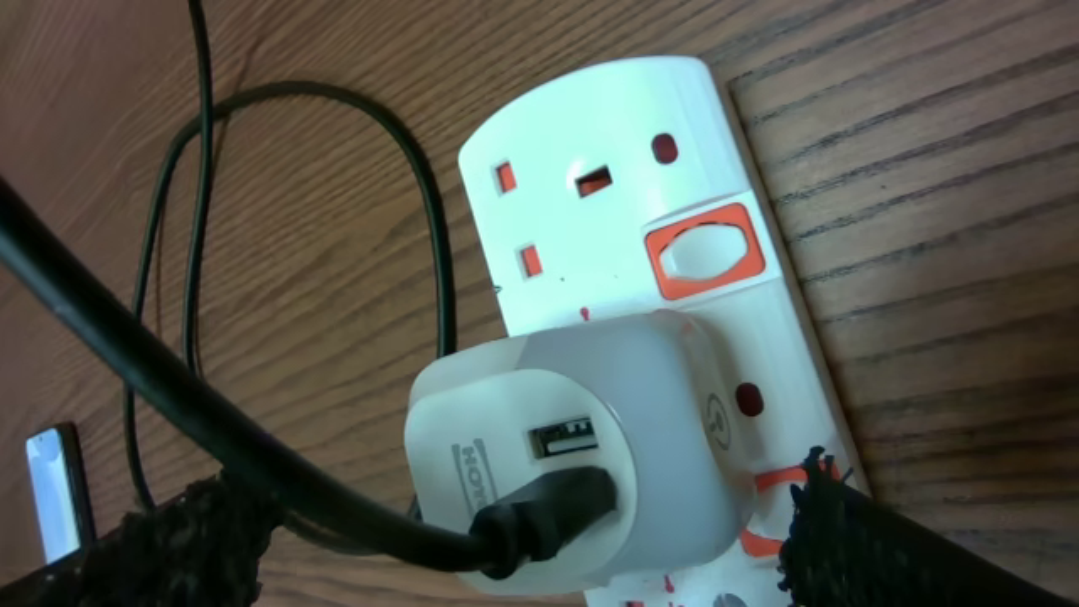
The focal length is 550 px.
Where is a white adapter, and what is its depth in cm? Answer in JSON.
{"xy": [585, 395], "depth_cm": 9.1}
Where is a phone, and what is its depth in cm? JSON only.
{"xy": [54, 456], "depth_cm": 36.7}
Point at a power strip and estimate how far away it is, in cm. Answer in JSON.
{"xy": [624, 213], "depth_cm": 12.1}
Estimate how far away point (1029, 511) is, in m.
0.107
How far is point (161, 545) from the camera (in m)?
0.068
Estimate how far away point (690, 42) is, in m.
0.136
